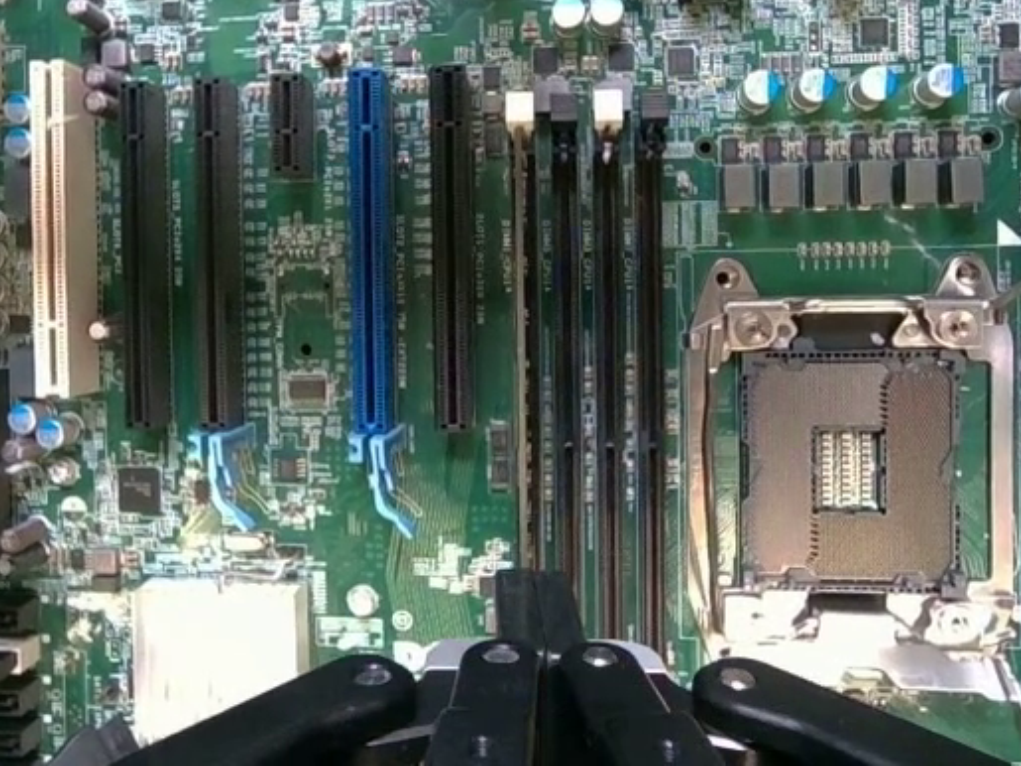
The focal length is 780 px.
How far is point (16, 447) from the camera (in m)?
0.201
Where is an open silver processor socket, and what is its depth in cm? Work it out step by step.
Pixel: (847, 471)
Endpoints: (686, 483), (1013, 475)
Apparent size = sqrt((1013 - 686)^2 + (483 - 475)^2) = 327 px
Actual size: about 7.7 cm
Distance = focal length * actual size / apparent size = 780 * 7.7 / 327 = 18.4 cm
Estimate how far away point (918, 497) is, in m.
0.187
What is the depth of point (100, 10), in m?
0.205
